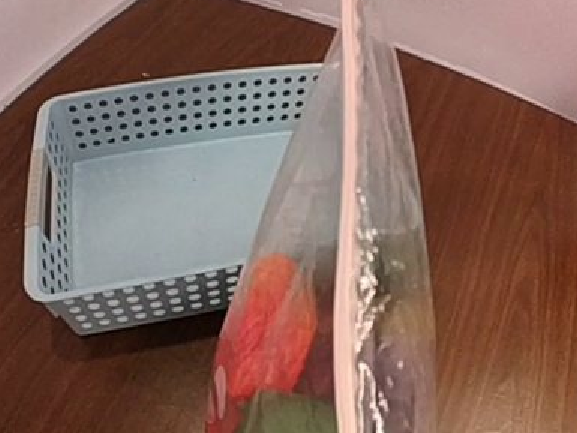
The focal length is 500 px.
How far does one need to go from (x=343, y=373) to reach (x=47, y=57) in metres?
0.661

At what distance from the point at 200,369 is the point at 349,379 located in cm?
30.4

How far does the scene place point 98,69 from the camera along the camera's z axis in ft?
1.934

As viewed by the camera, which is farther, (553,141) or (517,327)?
(553,141)

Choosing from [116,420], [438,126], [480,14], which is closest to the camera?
[116,420]

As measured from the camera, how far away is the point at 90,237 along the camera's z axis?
43.7cm

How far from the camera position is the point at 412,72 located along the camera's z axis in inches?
24.61

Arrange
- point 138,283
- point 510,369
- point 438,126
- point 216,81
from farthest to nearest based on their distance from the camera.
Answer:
1. point 438,126
2. point 216,81
3. point 510,369
4. point 138,283

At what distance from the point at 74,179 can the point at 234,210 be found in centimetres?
16.8

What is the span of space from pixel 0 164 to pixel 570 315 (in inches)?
23.79

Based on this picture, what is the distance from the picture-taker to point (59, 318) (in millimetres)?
391

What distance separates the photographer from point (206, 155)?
50.2 cm

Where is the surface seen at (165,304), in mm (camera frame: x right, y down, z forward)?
(-91, 64, 362)

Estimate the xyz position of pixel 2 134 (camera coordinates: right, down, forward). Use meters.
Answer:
(-0.331, -0.097, 0.516)

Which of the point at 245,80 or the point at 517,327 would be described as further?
the point at 245,80

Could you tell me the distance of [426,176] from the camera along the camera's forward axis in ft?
1.688

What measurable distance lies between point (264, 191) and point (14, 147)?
0.947ft

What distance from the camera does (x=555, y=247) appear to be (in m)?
0.469

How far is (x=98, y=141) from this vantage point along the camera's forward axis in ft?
1.553

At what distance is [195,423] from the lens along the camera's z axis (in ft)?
1.143

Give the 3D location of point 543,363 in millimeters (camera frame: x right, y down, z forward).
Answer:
(222, 128, 390)

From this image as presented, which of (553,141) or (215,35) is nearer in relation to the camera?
(553,141)

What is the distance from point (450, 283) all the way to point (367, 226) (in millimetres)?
346
